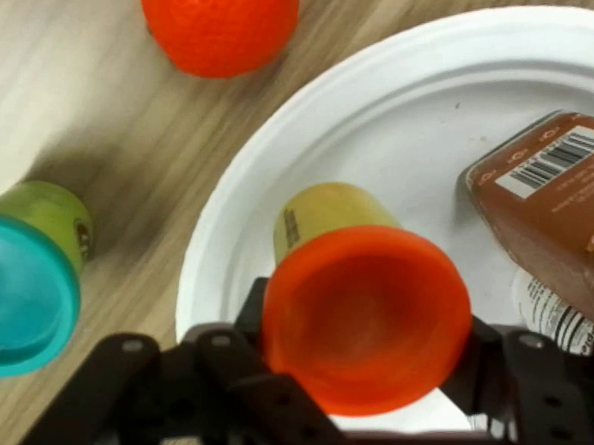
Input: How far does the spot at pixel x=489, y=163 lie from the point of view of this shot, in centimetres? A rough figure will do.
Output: 20cm
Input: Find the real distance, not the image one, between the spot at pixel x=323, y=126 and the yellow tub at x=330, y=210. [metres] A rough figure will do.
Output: 0.03m
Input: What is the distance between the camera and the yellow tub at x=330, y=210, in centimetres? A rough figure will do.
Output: 16cm
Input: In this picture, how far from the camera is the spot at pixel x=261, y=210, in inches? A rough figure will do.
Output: 7in
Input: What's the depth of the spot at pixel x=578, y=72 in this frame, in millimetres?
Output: 183mm
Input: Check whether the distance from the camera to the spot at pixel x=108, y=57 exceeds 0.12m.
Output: yes
